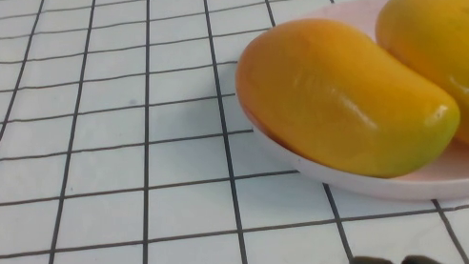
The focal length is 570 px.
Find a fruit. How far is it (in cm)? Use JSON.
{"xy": [327, 93], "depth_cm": 28.0}
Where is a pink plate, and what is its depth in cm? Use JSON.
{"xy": [450, 177], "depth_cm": 29.6}
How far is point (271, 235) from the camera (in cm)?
29.2
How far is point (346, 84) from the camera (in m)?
0.28
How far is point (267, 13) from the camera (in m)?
0.46
